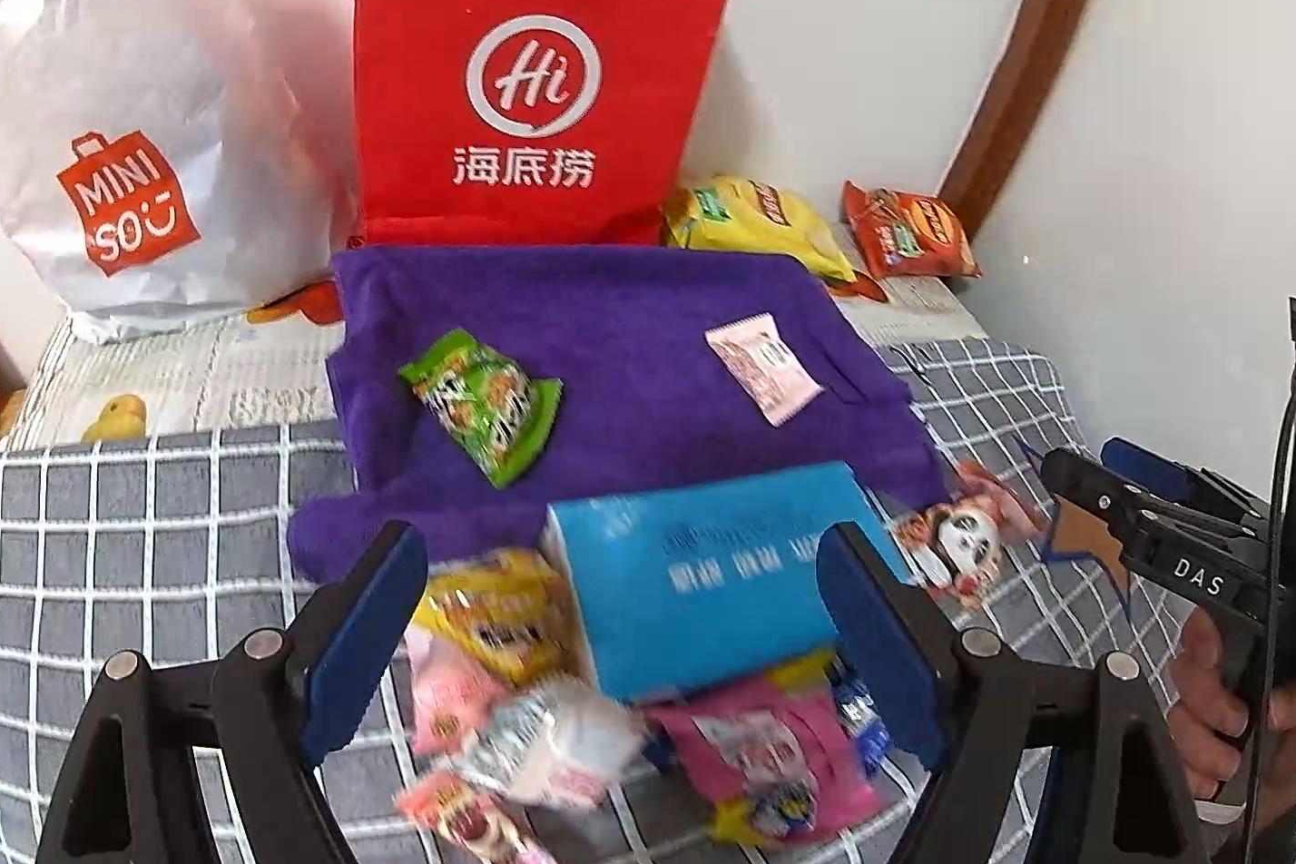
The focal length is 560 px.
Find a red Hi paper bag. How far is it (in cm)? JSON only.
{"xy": [534, 44], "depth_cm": 29.2}
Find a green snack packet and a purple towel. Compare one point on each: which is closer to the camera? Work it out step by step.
Green snack packet: pixel (498, 413), depth ≈ 27.3 cm
Purple towel: pixel (614, 323), depth ≈ 38.6 cm
Compare the depths: 27.3 < 38.6
Closer to the camera: green snack packet
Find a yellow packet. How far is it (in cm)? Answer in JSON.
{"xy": [504, 605], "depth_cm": 17.7}
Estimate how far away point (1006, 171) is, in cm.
56.0
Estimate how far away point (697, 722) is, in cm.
16.5
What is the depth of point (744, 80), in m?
0.462
